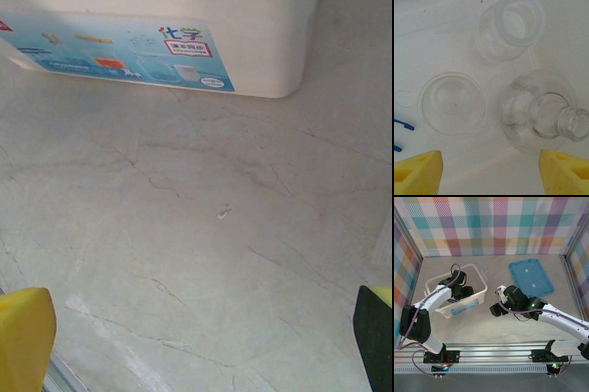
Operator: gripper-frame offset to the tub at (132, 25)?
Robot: Left by 0.042 meters, up by 0.038 meters, forward by 0.182 meters.
